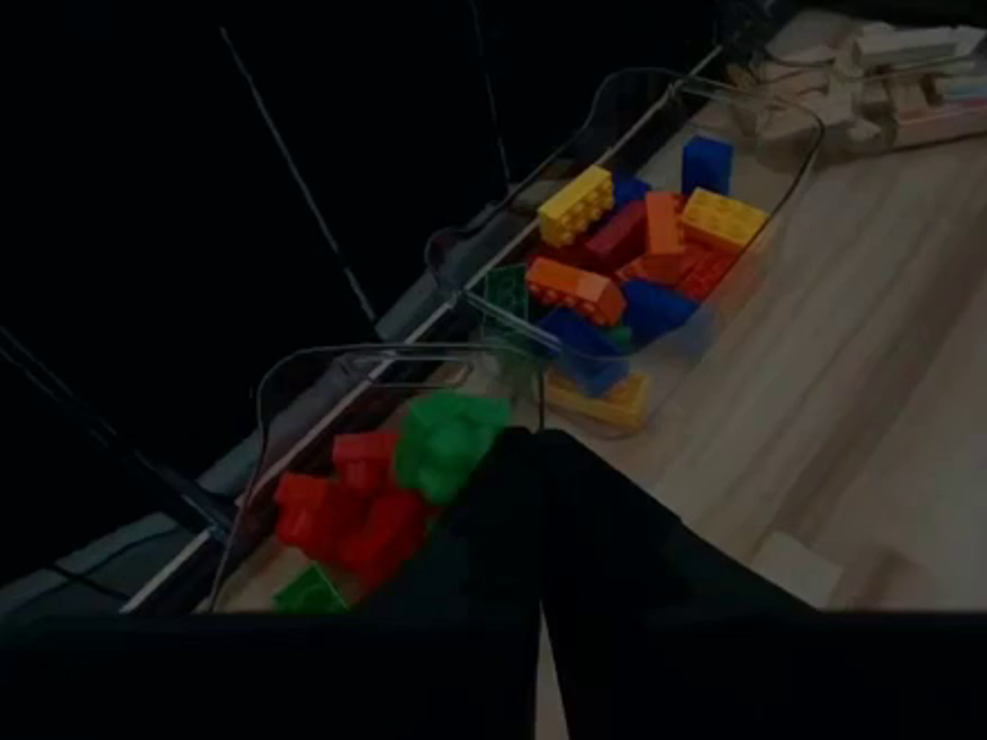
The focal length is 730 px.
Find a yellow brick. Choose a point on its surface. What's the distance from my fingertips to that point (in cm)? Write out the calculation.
Where the fingertips would meet: pixel (540, 470), depth ≈ 11.0 cm
Yellow brick: pixel (725, 221), depth ≈ 53.0 cm
Forward = object depth − fingertip depth = 53.0 − 11.0 = 42.0 cm
Right of the fingertips ≈ 17.3 cm
Down from the fingertips ≈ -10.8 cm
Total distance = √(forward² + right² + down²) = √(42.0² + 17.3² + (-10.8)²) = 46.7 cm
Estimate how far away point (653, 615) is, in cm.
5.8
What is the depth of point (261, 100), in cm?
132.0
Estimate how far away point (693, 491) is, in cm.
45.5
